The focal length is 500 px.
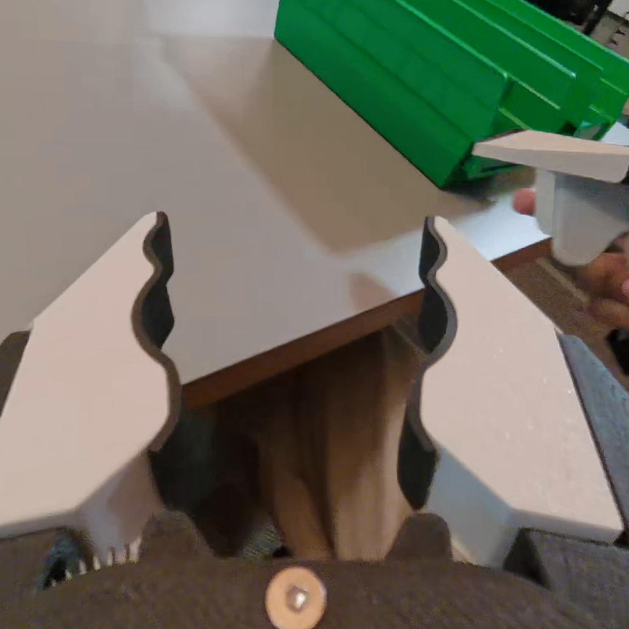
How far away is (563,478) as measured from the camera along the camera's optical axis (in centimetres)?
7.0

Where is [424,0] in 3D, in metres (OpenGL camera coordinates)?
(0.106, 0.308, -0.454)

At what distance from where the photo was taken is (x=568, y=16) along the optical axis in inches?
134.97

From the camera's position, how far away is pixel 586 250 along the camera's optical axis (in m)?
0.24

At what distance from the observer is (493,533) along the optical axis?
6.9cm

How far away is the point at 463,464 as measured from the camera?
2.79 inches

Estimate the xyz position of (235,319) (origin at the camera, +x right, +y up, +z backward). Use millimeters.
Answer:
(-41, 0, -253)

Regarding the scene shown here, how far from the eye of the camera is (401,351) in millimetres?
454

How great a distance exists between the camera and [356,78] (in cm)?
43.1

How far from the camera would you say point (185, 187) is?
0.998 ft

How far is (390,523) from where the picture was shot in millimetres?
377
